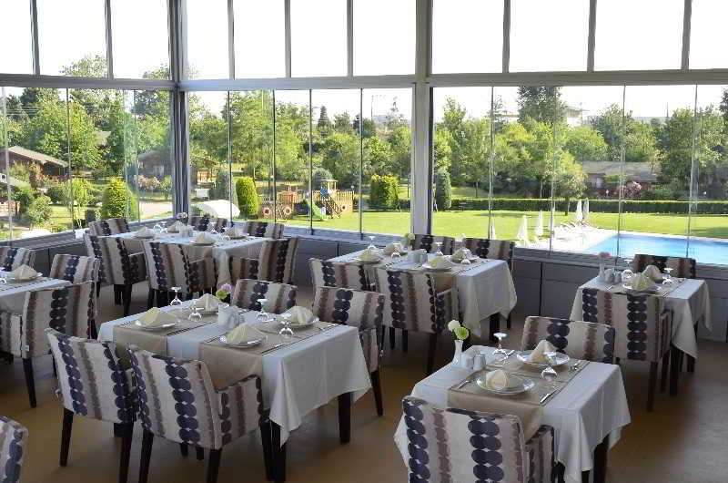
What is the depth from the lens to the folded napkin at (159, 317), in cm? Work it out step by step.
Edge pixels: (136, 321), (177, 319)
Real size across the line of sight ≈ 26.1 cm
Apparent size = √((177 − 136)² + (321 − 319)²) = 41 px
Focal length ≈ 790 px
Distance = focal length × real size / apparent size = 790 × 26.1 / 41 = 502.9 cm
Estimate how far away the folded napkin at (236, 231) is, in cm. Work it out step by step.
Edge pixels: (224, 233), (246, 233)
Real size across the line of sight ≈ 23.4 cm
Apparent size = 246 − 224 = 22 px
Distance = focal length × real size / apparent size = 790 × 23.4 / 22 = 840.3 cm
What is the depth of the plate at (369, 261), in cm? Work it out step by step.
Edge pixels: (356, 259), (380, 261)
Real size across the line of sight ≈ 22.8 cm
Apparent size = √((380 − 356)² + (261 − 259)²) = 24 px
Distance = focal length × real size / apparent size = 790 × 22.8 / 24 = 750.5 cm
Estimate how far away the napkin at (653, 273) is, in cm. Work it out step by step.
Edge pixels: (645, 267), (663, 280)
Real size across the line of sight ≈ 17.5 cm
Apparent size = √((663 − 645)² + (280 − 267)²) = 22 px
Distance = focal length × real size / apparent size = 790 × 17.5 / 22 = 628.4 cm
